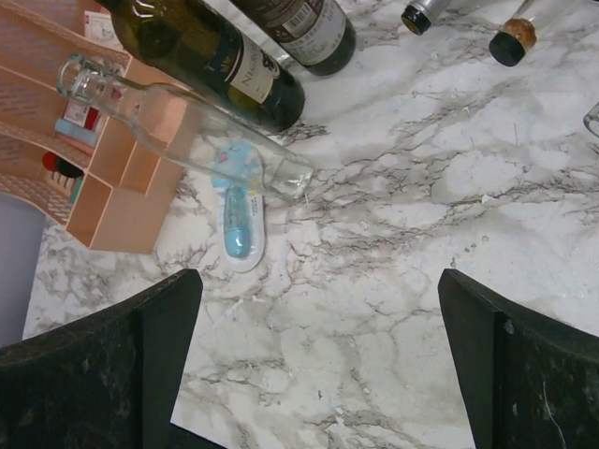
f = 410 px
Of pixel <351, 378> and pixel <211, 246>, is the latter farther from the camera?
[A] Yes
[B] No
[A]
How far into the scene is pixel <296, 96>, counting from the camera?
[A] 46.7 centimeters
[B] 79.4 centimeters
[A]
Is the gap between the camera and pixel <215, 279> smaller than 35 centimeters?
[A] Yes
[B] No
[B]
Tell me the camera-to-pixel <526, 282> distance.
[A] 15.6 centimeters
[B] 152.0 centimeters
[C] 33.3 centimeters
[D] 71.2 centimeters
[C]
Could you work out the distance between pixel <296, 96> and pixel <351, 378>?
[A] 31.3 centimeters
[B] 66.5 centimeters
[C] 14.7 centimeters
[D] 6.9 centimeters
[A]
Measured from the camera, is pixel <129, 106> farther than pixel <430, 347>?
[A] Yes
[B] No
[B]
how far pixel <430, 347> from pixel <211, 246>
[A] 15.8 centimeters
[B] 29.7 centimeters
[B]
